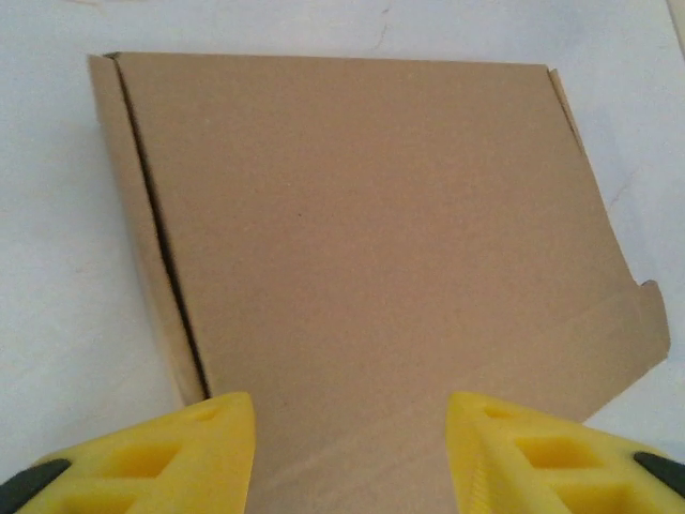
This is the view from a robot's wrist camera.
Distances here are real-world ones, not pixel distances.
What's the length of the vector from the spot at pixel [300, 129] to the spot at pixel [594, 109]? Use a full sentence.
Measured in 3D, the distance from the spot at pixel [300, 129] to the spot at pixel [594, 109] is 36.1 centimetres.
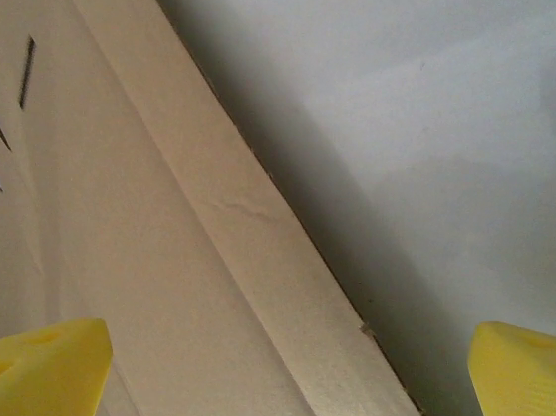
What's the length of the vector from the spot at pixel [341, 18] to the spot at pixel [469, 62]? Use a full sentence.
Measured in 3D, the distance from the spot at pixel [341, 18] to the spot at pixel [469, 62] is 4.0 centimetres.
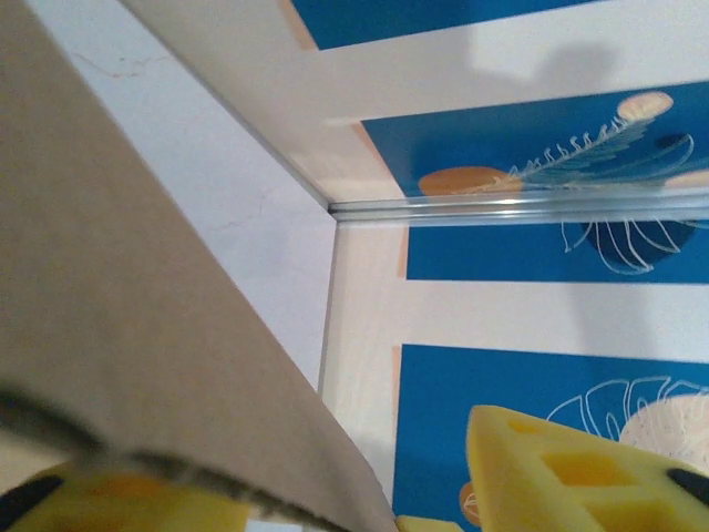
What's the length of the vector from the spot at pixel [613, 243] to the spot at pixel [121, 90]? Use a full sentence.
Measured in 3D, the distance from the spot at pixel [613, 243] to the spot at pixel [121, 90] is 67.8 centimetres.
